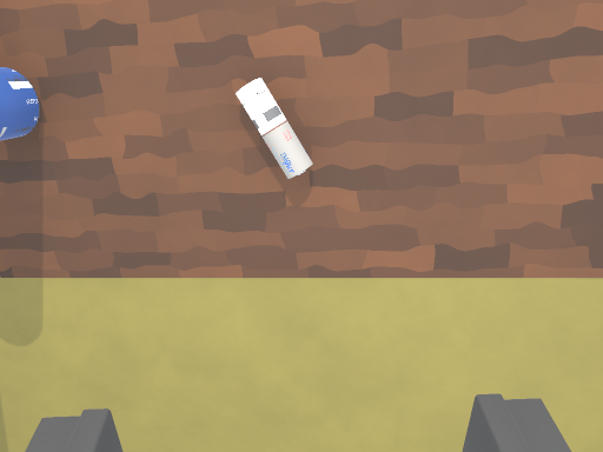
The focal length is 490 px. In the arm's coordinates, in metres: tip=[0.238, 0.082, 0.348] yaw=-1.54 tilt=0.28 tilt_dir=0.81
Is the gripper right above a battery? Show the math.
Battery: at (273, 127)
Spot straight below the gripper: (361, 173)
Error right in the image ≈ -0.059 m
Error up in the image ≈ 0.036 m
Image right, in the arm's axes = (cos(yaw), sin(yaw)) = (cos(-1.54), sin(-1.54)) = (0.031, -1.000)
Image up, in the arm's axes = (-sin(yaw), cos(yaw)) = (1.000, 0.031)
Move = error right × image right + error up × image up = -0.059 × (0.031, -1.000) + 0.036 × (1.000, 0.031) = (0.034, 0.060) m
Goal = tip + move = (0.238, 0.082) + (0.034, 0.060) = (0.272, 0.142) m
Length of the move = √(0.034² + 0.060²) = 0.069 m
Lined up (within 0.02 m)? 0.069 ≥ 0.02, so no
